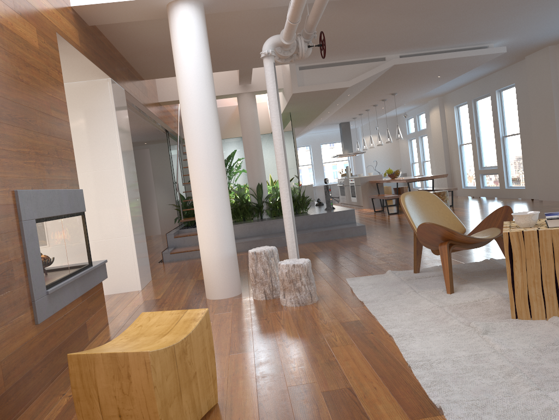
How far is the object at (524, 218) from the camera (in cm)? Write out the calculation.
Edge pixels: (511, 214), (539, 212)
Physical size ≈ 16.6 cm
Apparent size = √((539 − 511)² + (214 − 212)²) = 28 px
Focal length ≈ 480 px
Distance = focal length × physical size / apparent size = 480 × 16.6 / 28 = 284.6 cm
